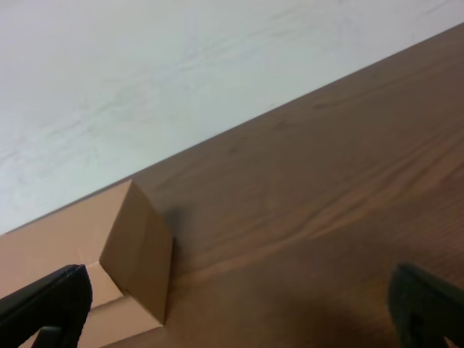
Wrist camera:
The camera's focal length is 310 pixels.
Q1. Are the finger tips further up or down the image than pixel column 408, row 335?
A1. In the image, the finger tips appear further up.

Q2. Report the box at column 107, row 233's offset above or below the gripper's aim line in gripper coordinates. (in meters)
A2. In the gripper frame, the vertical correction needed to align with the box at column 107, row 233 is 0.098 meters down.

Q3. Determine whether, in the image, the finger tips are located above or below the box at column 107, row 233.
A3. The finger tips appear below the box at column 107, row 233 in the image.

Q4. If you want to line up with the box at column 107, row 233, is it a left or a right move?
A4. Horizontally, the box at column 107, row 233 is offset from the gripper to the left.

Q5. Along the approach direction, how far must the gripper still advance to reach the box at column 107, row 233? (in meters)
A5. The remaining forward travel before the fingers are even with the box at column 107, row 233 is 0.164 meters.

